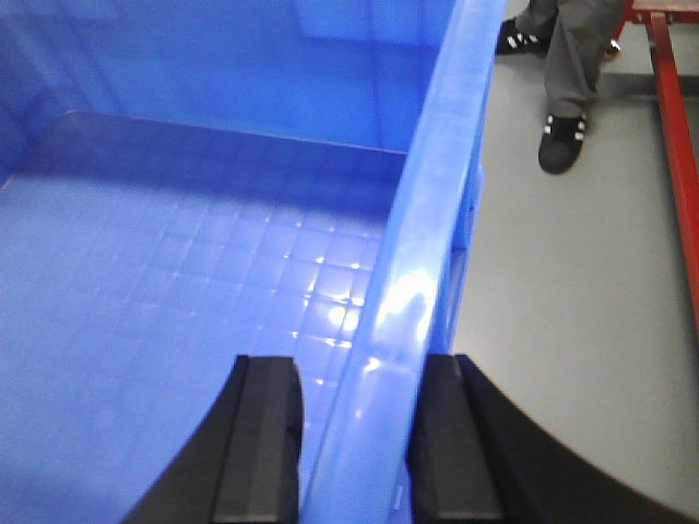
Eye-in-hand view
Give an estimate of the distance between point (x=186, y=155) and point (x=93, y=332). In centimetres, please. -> 13 cm.
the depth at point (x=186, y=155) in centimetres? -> 36 cm.
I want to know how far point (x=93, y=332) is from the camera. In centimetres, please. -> 30 cm.
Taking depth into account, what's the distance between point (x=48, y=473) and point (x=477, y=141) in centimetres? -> 26 cm.
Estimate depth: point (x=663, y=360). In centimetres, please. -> 117 cm.
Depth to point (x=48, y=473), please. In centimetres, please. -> 27 cm.
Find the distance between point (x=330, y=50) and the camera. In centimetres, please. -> 30 cm.
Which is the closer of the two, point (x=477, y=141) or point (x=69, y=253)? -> Point (x=477, y=141).
